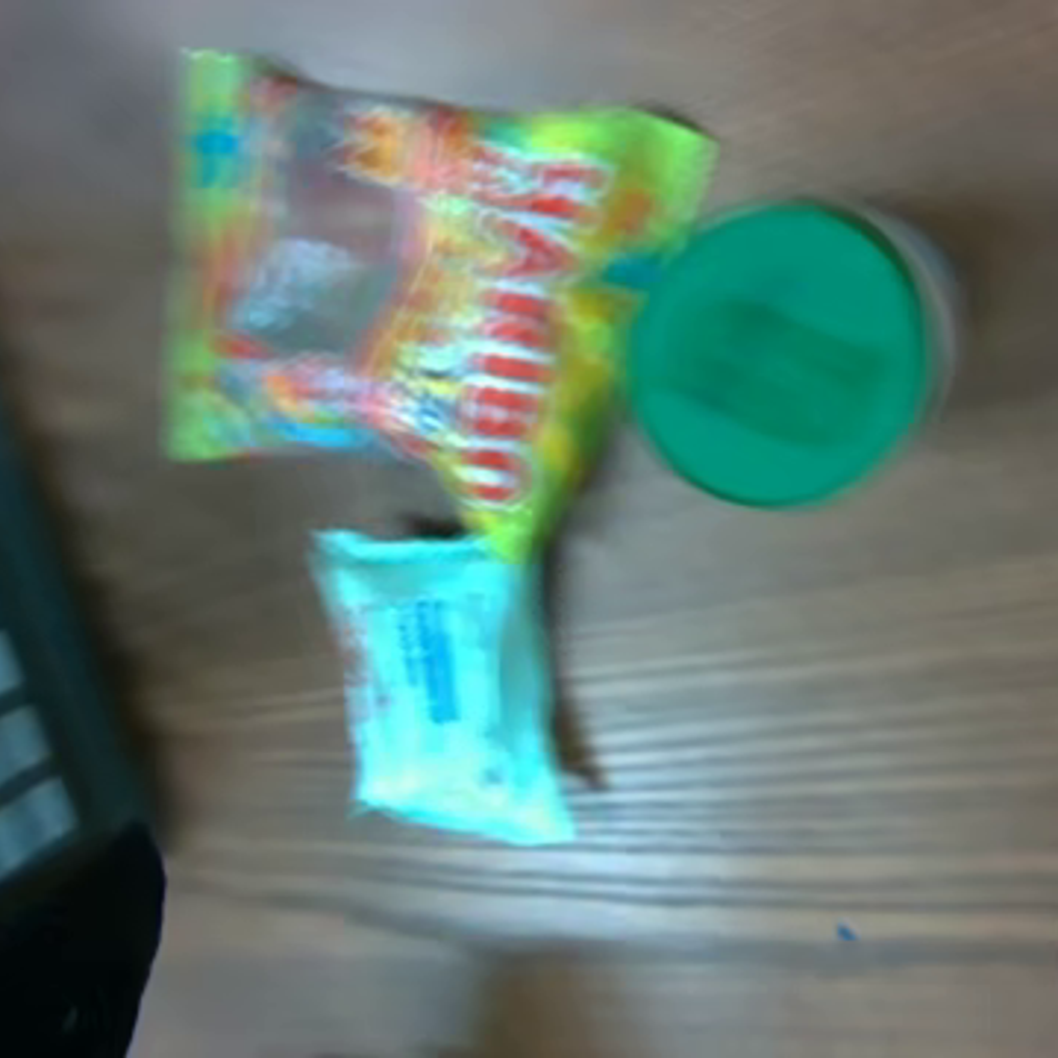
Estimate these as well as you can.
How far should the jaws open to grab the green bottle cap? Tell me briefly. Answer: Close to 0.062 metres.
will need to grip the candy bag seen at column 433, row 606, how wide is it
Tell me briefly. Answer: 0.071 metres wide.
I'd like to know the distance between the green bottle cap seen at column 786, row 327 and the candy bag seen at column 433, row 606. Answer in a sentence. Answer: I'd say 0.167 metres.
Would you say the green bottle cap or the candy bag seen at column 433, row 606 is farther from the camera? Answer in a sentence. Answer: The candy bag lies farther out.
